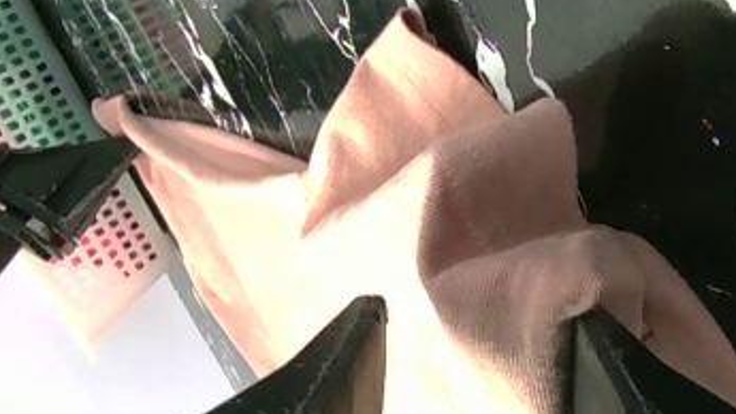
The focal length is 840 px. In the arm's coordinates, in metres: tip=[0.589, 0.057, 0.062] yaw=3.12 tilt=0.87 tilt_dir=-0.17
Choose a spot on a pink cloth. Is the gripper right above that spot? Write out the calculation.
Pink cloth: at (436, 203)
Going straight down, the gripper lands at: (510, 281)
Gap right in the image ≈ -0.027 m
Gap up in the image ≈ -0.002 m
Image right, in the arm's axes = (cos(yaw), sin(yaw)) = (cos(3.12), sin(3.12)) = (-1.000, 0.022)
Image up, in the arm's axes = (-sin(yaw), cos(yaw)) = (-0.022, -1.000)
Move = gap right × image right + gap up × image up = -0.027 × (-1.000, 0.022) + (-0.002) × (-0.022, -1.000) = (0.027, 0.001) m
New position = tip + move = (0.589, 0.057) + (0.027, 0.001) = (0.616, 0.058) m
Distance to move = √(0.027² + 0.001²) = 0.027 m
Lined up (within 0.02 m)? 0.027 ≥ 0.02, so no
